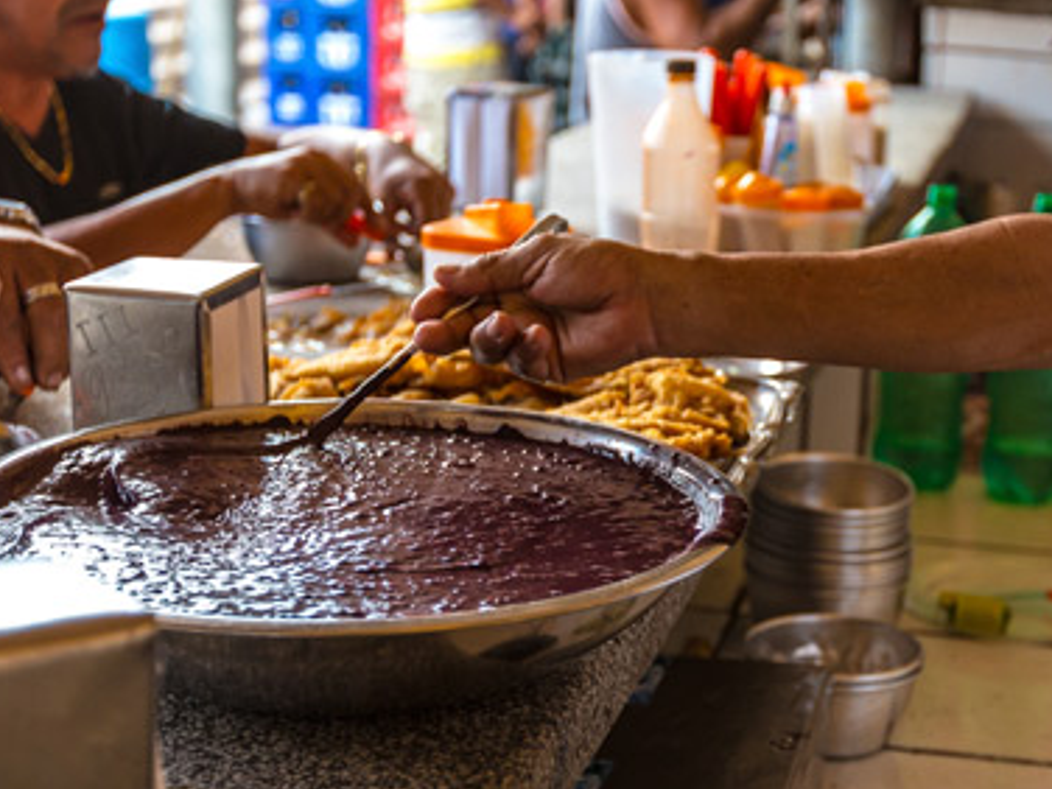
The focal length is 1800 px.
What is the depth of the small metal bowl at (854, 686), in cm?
267.8
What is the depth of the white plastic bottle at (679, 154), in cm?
277.1
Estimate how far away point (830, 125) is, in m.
3.309
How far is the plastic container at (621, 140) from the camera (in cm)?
300.4
